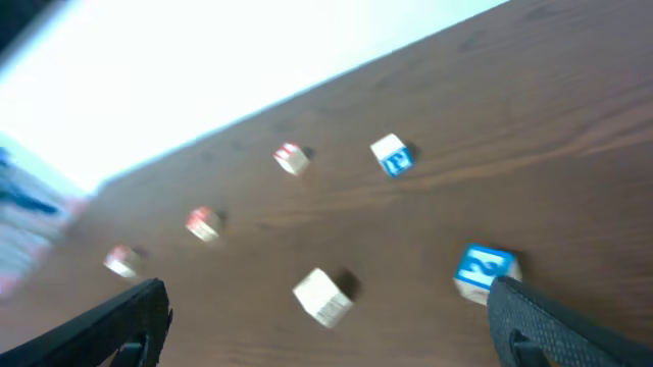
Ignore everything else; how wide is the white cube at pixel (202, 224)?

Roughly 52 mm

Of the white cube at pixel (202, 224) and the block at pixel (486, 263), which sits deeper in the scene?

The white cube

